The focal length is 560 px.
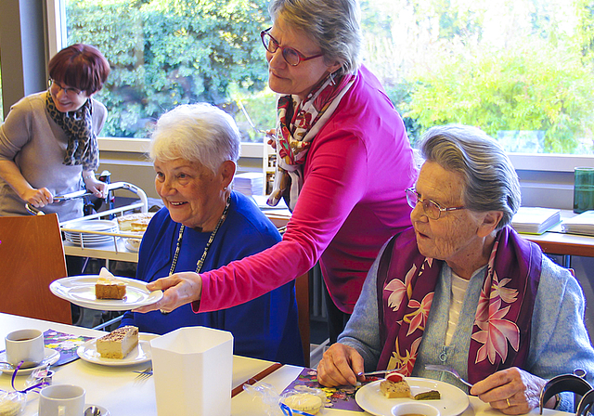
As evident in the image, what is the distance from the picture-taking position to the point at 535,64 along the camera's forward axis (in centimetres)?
321

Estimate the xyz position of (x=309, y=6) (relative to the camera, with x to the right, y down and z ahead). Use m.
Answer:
(0.03, -0.51, 1.44)

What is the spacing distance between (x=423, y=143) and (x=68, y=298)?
0.94 metres

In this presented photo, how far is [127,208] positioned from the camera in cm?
312

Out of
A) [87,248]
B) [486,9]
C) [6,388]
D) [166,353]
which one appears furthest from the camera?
[486,9]

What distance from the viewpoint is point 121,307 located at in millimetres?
1207

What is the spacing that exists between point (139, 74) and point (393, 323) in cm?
372

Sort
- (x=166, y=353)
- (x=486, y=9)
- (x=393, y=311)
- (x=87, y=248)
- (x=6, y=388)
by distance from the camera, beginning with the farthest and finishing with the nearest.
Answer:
1. (x=486, y=9)
2. (x=87, y=248)
3. (x=393, y=311)
4. (x=6, y=388)
5. (x=166, y=353)

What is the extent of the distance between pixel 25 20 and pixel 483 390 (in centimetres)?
495

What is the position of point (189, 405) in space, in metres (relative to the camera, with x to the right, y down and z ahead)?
(-0.19, 0.35, 1.01)

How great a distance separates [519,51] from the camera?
324 centimetres

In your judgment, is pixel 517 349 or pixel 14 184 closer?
pixel 517 349

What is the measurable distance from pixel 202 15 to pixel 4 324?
10.3 ft

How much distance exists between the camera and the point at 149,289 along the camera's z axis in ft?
4.01

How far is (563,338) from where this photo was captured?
4.18 feet

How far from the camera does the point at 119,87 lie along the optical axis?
4.68m

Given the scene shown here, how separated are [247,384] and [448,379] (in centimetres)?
50

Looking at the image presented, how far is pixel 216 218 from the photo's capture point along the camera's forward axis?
1825 millimetres

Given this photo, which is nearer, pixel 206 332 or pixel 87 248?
pixel 206 332

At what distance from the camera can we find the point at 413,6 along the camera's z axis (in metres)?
3.48

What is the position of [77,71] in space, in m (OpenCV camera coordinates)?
(-1.14, -0.71, 2.94)

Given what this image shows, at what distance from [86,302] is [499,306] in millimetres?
944

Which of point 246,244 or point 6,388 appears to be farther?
point 246,244
